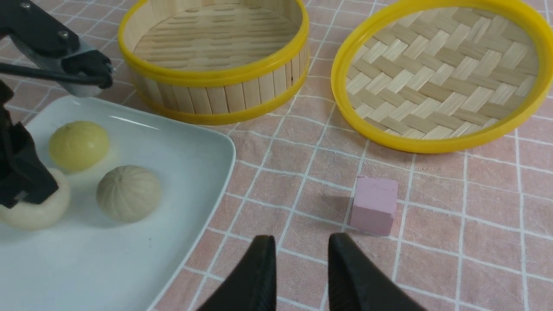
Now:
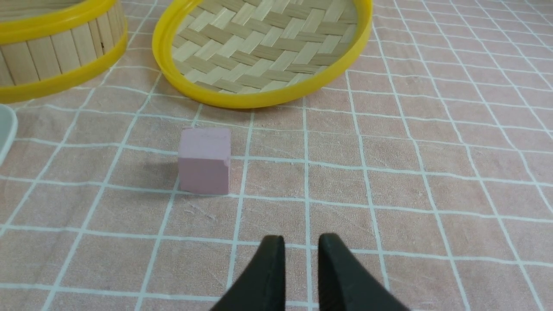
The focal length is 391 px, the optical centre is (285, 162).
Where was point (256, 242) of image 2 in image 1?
[411, 288]
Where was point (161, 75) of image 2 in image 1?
[335, 106]
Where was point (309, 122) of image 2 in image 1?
[470, 171]
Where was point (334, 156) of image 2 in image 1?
[492, 212]
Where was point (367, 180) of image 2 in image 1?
[523, 244]
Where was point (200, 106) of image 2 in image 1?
[367, 142]
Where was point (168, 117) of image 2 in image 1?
[341, 152]
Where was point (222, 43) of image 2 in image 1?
[391, 77]
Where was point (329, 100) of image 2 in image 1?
[493, 147]
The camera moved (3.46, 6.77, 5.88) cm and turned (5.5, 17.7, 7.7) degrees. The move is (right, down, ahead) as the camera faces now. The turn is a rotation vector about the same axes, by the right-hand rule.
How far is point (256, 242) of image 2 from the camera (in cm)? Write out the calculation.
Match in image 1: (411, 288)
Lens distortion: small
Without the rotation = (411, 288) rotated by (-5.5, -17.7, -7.7) degrees = (306, 313)
Disparity in y = 313 - 242 = 71 px
Pixels from centre = 313 - 162 = 151 px
Depth = (focal length * move down - pixels from centre * move ahead) / disparity = (391 * 6.77 - 151 * 5.88) / 71 = (2647.07 - 887.88) / 71 = 1759.19 / 71 = 24.8 cm
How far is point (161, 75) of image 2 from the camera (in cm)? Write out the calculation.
Match in image 1: (335, 106)
Lens distortion: small
Without the rotation = (335, 106) rotated by (-5.5, -17.7, -7.7) degrees = (208, 146)
Disparity in y = 146 - 75 = 71 px
Pixels from centre = 146 - 162 = -16 px
Depth = (focal length * move down - pixels from centre * move ahead) / disparity = (391 * 6.77 - (-16) * 5.88) / 71 = (2647.07 - (-94.08)) / 71 = 2741.15 / 71 = 38.6 cm
